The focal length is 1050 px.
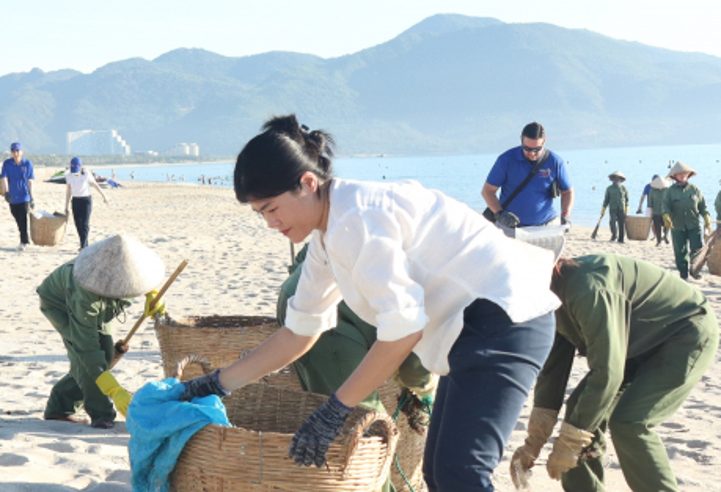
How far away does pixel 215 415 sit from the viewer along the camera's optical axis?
3400 millimetres

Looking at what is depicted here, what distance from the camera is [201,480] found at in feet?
11.0

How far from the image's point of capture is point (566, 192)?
9210 mm

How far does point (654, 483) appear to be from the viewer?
15.5 ft

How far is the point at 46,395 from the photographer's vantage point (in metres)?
6.71

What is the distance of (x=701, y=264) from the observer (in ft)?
50.0

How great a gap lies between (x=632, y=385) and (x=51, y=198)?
35.5 metres

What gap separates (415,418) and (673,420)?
3.47 meters

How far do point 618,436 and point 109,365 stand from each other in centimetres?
260

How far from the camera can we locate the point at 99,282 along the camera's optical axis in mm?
5491

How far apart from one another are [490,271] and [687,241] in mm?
14995

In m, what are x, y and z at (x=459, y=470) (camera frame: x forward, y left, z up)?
(3.06, -0.28, -0.65)

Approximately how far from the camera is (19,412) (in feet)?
20.0

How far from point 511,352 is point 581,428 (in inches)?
54.4

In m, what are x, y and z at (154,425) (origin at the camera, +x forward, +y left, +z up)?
(3.38, 0.68, -0.59)

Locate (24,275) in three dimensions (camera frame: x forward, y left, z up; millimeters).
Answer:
(13447, 4443, -374)

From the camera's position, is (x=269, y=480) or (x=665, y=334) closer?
(x=269, y=480)

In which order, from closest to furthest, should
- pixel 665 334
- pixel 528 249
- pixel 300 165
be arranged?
pixel 300 165, pixel 528 249, pixel 665 334

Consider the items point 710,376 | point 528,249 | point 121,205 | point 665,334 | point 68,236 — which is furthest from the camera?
point 121,205

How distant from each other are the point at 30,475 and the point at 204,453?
1.84 meters

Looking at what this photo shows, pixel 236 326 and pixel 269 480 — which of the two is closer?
pixel 269 480

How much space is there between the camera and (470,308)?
319cm

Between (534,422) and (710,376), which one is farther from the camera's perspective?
(710,376)
